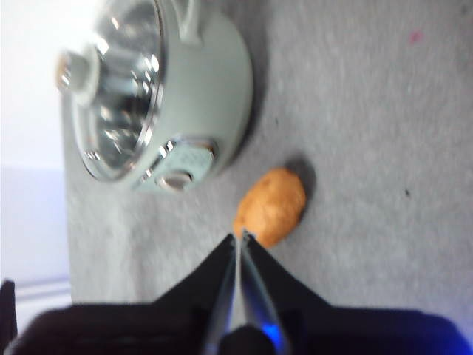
### the orange-brown potato less than 100 millimetres from the end effector fingertips
Answer yes or no.
no

### the lid less than 200 millimetres from the end effector fingertips
Answer yes or no.
no

